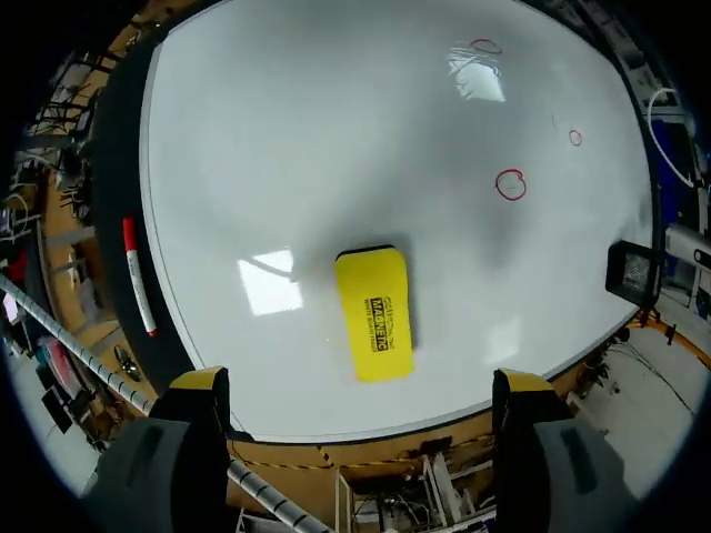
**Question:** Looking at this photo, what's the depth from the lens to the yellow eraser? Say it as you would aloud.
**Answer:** sixteen centimetres

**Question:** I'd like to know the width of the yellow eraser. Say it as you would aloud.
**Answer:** five centimetres

